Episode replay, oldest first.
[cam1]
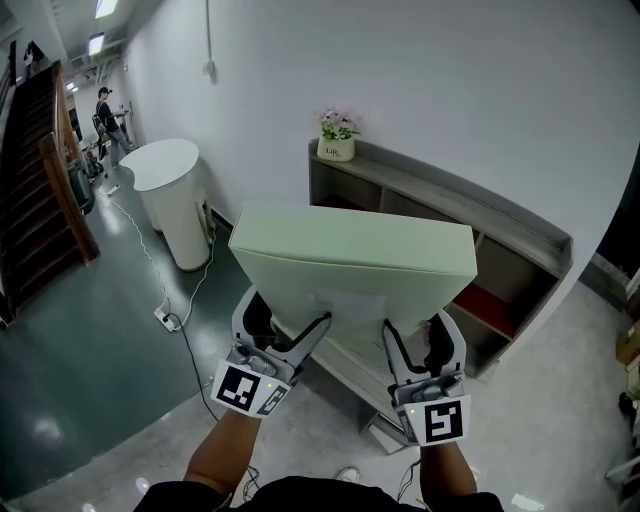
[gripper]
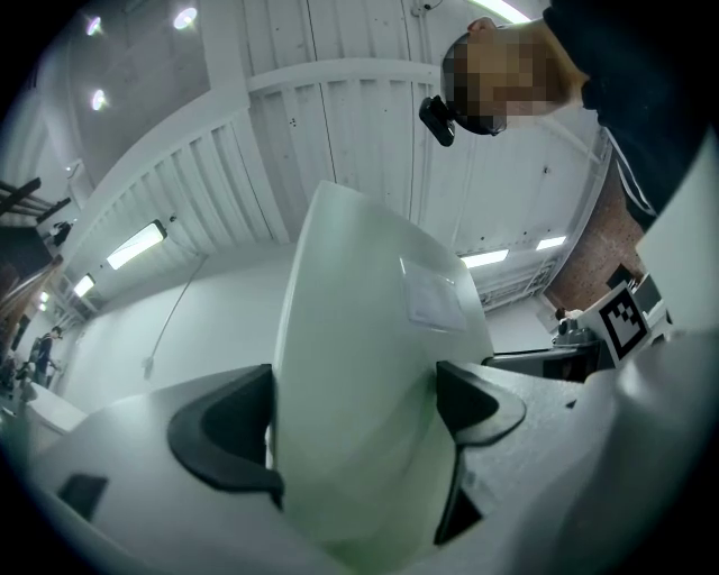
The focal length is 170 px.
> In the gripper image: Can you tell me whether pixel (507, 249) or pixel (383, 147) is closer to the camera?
Pixel (383, 147).
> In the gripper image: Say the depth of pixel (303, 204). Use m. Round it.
Approx. 1.4 m.
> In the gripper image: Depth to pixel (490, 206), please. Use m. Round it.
Approx. 1.8 m.
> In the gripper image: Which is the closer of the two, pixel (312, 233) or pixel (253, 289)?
Pixel (312, 233).
